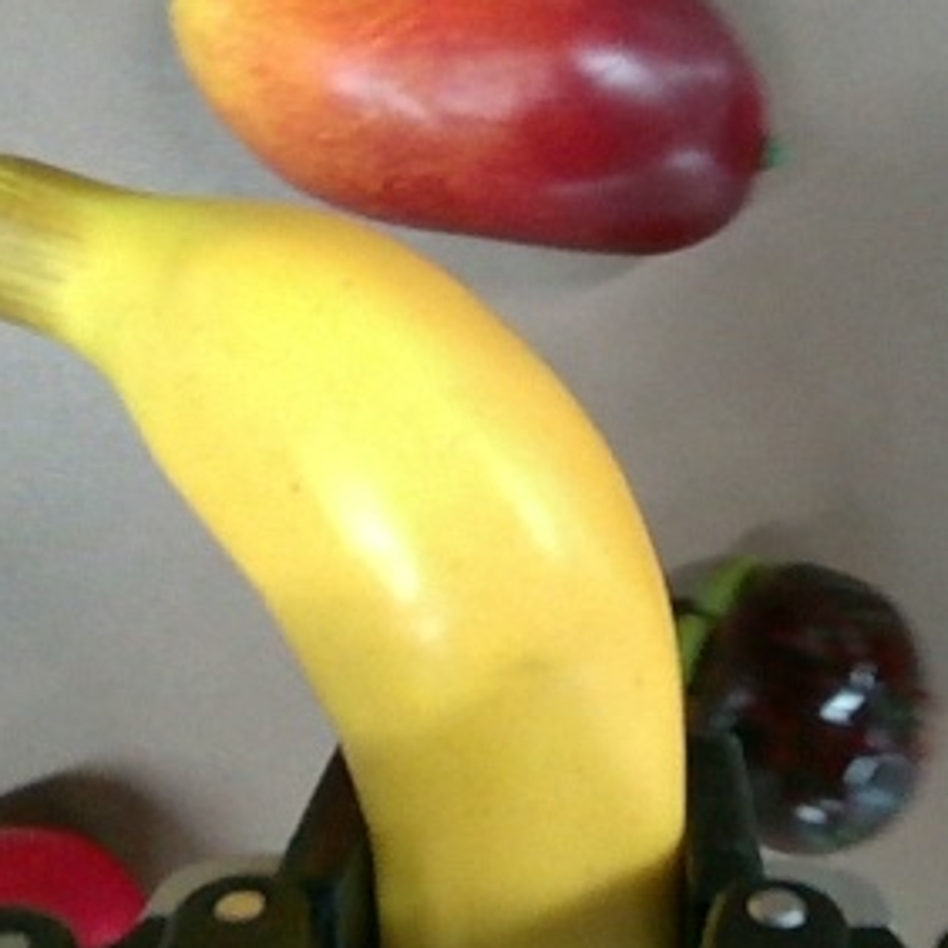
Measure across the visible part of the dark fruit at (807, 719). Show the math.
Physical span ≈ 6.1 cm
Endpoints: (793, 561), (820, 852)
Span in pixels = √((820 - 793)² + (852 - 561)²) = 292 px
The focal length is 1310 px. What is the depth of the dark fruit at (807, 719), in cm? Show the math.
Distance from the camera = focal length × physical span / span in pixels = 1310 × 6.1 / 292 = 27.4 cm
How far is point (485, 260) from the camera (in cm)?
30.0
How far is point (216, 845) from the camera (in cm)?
32.6
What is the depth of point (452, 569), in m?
0.124
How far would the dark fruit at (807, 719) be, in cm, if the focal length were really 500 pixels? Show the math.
Distance from the camera = focal length × physical span / span in pixels = 500 × 6.1 / 292 = 10.4 cm
